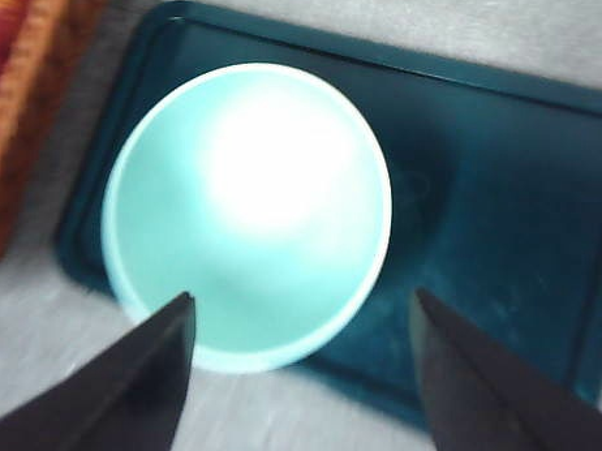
**Question:** how far r the fingers from the bowl located at (246,196)
Report lengths in millimetres. No need to be exact.
**Answer:** 175 millimeters

**Question:** Q: how far are the fingertips from the dark tray located at (521,174), in millimetres? No need to be exact.
**Answer:** 174 millimeters

